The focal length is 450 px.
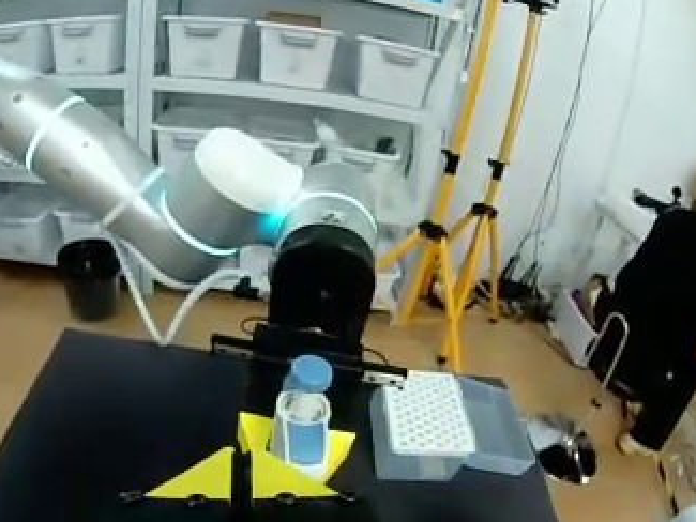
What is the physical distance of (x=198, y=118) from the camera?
1668 mm

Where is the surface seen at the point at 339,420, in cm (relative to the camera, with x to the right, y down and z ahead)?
(-0.3, 10.7, 29.5)

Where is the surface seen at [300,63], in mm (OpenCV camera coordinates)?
(-139, -702, 1493)

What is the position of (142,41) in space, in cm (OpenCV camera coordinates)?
(-68.7, -80.4, 135.8)

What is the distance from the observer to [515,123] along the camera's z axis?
1.73 meters

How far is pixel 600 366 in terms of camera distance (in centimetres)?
134.7

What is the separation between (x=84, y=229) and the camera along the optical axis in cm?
169.8

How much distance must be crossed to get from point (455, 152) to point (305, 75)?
0.60 m

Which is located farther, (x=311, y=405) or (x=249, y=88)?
(x=249, y=88)

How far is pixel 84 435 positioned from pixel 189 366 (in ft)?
0.58

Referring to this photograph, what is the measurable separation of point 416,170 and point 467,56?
717mm

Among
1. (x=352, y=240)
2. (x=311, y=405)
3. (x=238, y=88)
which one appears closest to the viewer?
(x=311, y=405)

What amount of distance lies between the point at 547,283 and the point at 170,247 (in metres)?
2.68

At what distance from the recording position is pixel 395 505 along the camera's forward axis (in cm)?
45.7

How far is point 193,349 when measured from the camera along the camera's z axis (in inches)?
23.63

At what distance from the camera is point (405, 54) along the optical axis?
1486 mm

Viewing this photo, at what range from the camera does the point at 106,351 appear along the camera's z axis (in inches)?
21.68

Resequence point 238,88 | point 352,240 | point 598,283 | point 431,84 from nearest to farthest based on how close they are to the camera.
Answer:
1. point 352,240
2. point 238,88
3. point 431,84
4. point 598,283

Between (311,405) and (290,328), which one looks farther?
(290,328)

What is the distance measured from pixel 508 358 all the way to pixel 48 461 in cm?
206.9

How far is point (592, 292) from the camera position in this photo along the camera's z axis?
206.1 cm

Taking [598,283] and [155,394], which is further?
[598,283]

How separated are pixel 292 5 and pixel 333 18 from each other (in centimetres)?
18.6
